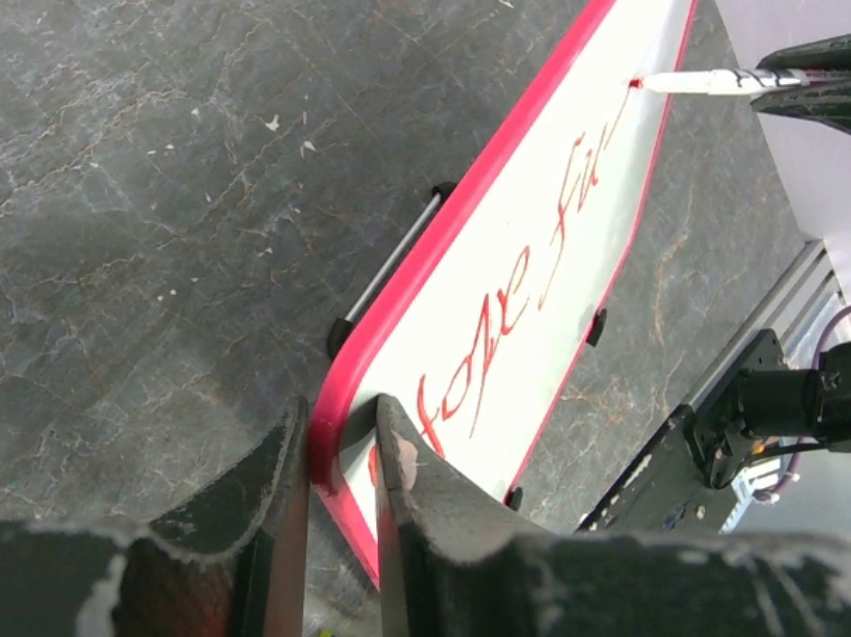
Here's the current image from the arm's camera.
What is the remaining forward travel for the fingers to reach the white marker (cm)?
15.9 cm.
Looking down the gripper's axis, how far ahead of the tips is the board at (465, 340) (cm)?
3.6 cm.
Does reaching the white marker mean moving the hand left or right?
Right.
I'm aiming for the board: left or right from here?
Right.
